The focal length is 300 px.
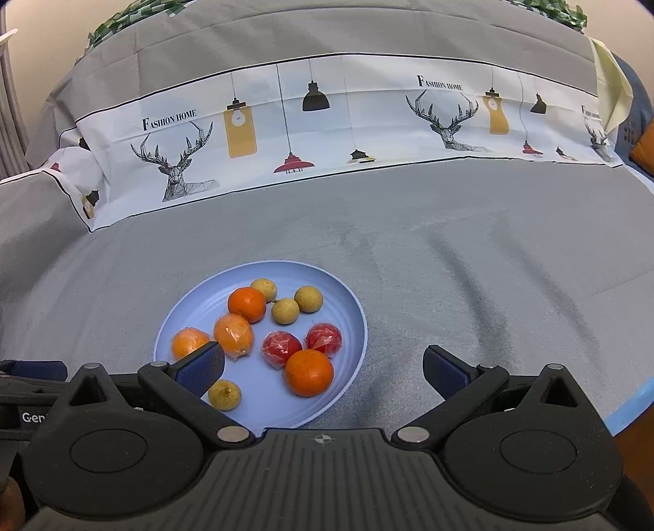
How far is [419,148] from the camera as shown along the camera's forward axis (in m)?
0.61

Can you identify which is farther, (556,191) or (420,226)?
(556,191)

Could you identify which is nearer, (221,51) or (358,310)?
(358,310)

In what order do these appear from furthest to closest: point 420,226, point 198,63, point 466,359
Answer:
1. point 198,63
2. point 420,226
3. point 466,359

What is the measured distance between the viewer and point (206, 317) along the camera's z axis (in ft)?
1.01

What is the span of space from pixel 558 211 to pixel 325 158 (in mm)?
467

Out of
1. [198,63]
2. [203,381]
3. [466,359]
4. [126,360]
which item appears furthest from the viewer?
[198,63]

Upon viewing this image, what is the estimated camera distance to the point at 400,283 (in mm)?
325

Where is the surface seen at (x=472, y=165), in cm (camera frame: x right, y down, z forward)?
(30.8, -22.7, 55.5)

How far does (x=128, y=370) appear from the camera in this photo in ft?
0.86

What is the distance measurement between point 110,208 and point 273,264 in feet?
1.63

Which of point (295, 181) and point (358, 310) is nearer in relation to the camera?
point (358, 310)

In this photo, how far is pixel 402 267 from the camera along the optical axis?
345 mm

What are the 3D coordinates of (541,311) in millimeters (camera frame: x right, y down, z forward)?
(234, 40, 266)

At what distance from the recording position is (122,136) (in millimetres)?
521

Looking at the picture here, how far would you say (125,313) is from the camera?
0.33 meters

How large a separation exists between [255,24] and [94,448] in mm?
729

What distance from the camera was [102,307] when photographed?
0.33m

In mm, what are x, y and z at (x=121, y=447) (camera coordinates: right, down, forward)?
(-41, 35, 44)

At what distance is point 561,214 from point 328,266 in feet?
1.38

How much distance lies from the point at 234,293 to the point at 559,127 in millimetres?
955

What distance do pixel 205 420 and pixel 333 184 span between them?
0.50 meters

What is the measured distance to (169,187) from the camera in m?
0.58
